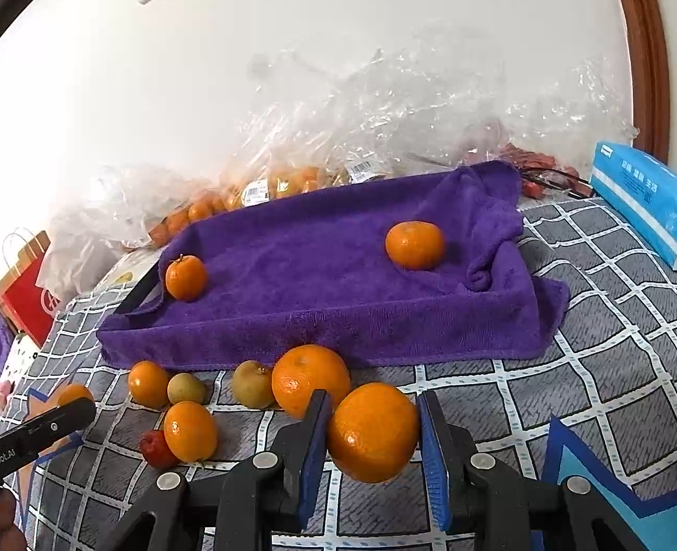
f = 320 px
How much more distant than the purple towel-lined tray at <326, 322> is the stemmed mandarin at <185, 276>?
10.6 centimetres
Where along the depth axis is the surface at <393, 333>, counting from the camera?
16.1 centimetres
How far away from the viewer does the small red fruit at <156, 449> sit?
14.0 centimetres
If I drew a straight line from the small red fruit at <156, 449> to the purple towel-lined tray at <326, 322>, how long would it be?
12.1 centimetres
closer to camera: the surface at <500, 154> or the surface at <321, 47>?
the surface at <500, 154>
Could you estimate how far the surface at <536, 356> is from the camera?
14.5 centimetres
